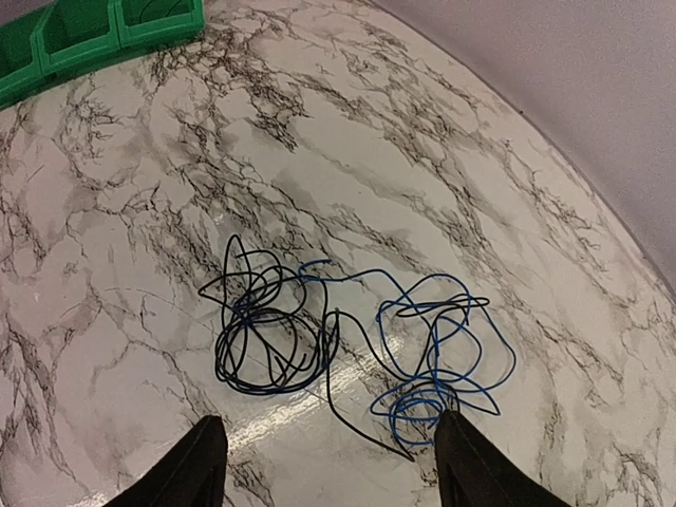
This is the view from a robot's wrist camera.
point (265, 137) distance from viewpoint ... 354 millimetres.
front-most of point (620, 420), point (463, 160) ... Point (620, 420).
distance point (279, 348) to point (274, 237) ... 93 millimetres.
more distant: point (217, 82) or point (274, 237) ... Point (217, 82).
